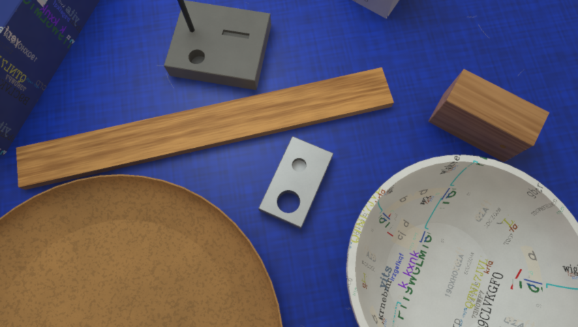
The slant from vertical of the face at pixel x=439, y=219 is 50 degrees.
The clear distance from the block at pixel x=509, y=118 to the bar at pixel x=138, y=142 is 3.1 cm.
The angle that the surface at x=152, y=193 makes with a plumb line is 55 degrees.
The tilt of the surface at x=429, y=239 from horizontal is 0 degrees.
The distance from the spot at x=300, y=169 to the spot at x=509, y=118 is 15.1 cm.
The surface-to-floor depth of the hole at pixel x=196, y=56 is 1.0 cm.
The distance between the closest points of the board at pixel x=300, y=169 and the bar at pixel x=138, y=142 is 0.9 cm.
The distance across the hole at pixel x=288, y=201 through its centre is 1.7 cm.
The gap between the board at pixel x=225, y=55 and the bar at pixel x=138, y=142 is 0.8 cm.
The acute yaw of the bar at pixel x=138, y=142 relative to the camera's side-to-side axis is 14 degrees.
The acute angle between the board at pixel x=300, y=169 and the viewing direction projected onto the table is 25 degrees.
